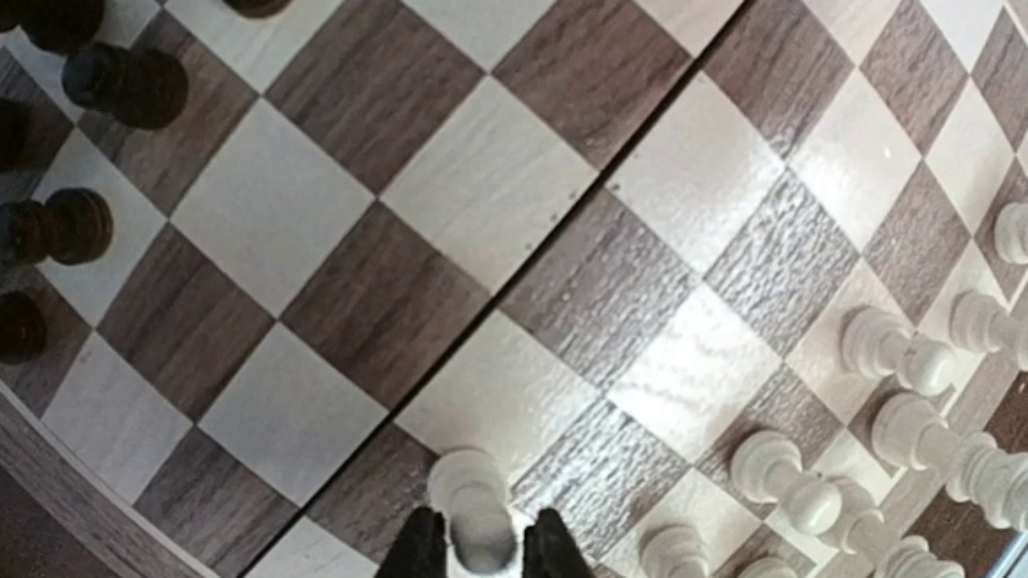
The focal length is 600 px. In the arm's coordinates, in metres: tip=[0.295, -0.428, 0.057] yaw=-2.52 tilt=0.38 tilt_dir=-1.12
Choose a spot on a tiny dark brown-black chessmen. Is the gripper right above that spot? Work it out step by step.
Tiny dark brown-black chessmen: at (68, 230)
Where the gripper would land: (485, 534)
Error right in the picture: about -0.078 m
Error up in the picture: about 0.051 m
Picture right, in the arm's axes = (cos(yaw), sin(yaw)) = (cos(-2.52), sin(-2.52)) = (-0.813, -0.582)
Picture up, in the arm's axes = (-sin(yaw), cos(yaw)) = (0.582, -0.813)
Move = error right * picture right + error up * picture up = -0.078 * (-0.813, -0.582) + 0.051 * (0.582, -0.813) = (0.093, 0.004) m
Goal = tip + move = (0.295, -0.428) + (0.093, 0.004) = (0.388, -0.424) m
Distance to move = sqrt(0.093^2 + 0.004^2) = 0.093 m
Lined up (within 0.02 m)? 0.093 >= 0.02, so no
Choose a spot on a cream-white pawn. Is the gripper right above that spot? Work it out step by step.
Cream-white pawn: at (767, 469)
Where the gripper would land: (485, 534)
Error right in the picture: about 0.061 m
Error up in the picture: about 0.001 m
Picture right, in the arm's axes = (cos(yaw), sin(yaw)) = (cos(-2.52), sin(-2.52)) = (-0.813, -0.582)
Picture up, in the arm's axes = (-sin(yaw), cos(yaw)) = (0.582, -0.813)
Move = error right * picture right + error up * picture up = 0.061 * (-0.813, -0.582) + 0.001 * (0.582, -0.813) = (-0.049, -0.036) m
Goal = tip + move = (0.295, -0.428) + (-0.049, -0.036) = (0.246, -0.464) m
Distance to move = sqrt((-0.049)^2 + (-0.036)^2) = 0.061 m
Lined up (within 0.02 m)? 0.061 >= 0.02, so no
